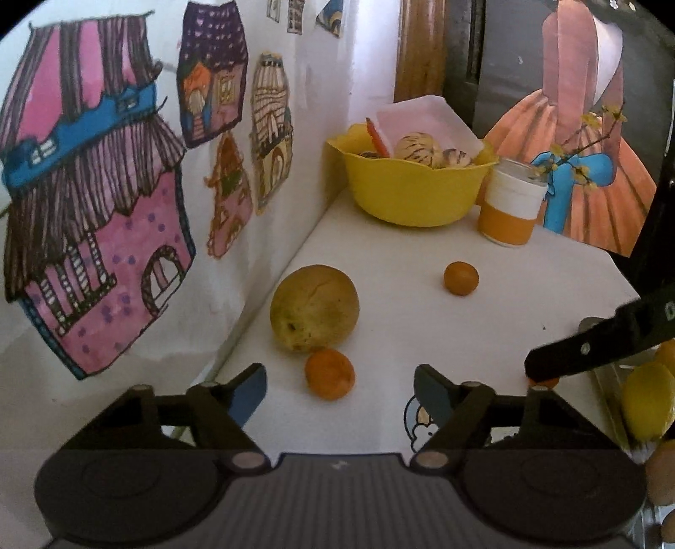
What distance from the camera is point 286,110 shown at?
200 millimetres

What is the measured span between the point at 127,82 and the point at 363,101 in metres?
0.444

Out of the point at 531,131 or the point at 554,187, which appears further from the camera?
the point at 554,187

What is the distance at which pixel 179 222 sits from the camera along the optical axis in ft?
0.358

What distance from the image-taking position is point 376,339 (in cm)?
22.0

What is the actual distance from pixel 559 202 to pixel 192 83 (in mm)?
810

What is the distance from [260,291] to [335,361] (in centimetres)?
8.7

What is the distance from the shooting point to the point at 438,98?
350 mm

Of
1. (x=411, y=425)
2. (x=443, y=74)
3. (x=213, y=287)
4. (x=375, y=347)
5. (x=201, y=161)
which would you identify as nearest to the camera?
(x=201, y=161)

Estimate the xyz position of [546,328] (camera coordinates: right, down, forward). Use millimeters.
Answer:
(188, 33, 238)

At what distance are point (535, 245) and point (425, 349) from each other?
0.289 meters

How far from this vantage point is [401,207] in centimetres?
33.2

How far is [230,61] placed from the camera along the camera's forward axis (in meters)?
0.105

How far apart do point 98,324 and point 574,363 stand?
0.204m

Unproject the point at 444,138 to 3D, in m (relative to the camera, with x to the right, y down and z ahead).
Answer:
(0.128, -0.188, 0.334)

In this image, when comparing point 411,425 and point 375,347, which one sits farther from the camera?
point 375,347

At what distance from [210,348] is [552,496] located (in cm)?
15.0

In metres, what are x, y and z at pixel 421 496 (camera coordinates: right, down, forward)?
(0.015, 0.037, 0.047)

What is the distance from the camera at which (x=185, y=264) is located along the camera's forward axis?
0.388 feet

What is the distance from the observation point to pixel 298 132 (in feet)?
0.775

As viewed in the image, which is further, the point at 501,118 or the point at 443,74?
the point at 501,118

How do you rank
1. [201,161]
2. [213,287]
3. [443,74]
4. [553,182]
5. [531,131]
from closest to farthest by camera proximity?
[201,161] → [213,287] → [443,74] → [531,131] → [553,182]

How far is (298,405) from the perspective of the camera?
0.171 meters
